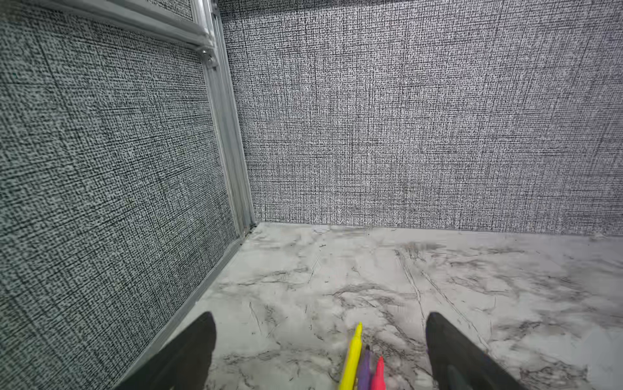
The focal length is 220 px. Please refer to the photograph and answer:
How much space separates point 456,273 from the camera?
1.221 feet

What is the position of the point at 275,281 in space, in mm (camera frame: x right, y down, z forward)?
(-74, 134, 374)

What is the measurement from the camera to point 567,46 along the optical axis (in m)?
0.396

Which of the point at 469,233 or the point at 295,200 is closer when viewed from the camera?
the point at 469,233

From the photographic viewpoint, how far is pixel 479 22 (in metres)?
0.404

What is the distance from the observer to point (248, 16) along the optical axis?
1.511 feet

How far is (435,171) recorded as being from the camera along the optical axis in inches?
20.03

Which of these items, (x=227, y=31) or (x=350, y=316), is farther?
(x=227, y=31)

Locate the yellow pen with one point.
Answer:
(352, 358)

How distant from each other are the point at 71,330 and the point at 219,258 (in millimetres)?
281

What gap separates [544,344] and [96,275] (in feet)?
1.848

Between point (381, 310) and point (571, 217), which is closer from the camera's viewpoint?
point (381, 310)

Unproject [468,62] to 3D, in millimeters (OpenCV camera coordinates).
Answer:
(294, -252, 429)

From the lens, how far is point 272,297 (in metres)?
0.345

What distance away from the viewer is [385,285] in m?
0.357

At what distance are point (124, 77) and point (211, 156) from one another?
0.205m

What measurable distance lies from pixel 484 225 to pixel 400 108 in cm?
32.8

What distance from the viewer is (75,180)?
0.255m
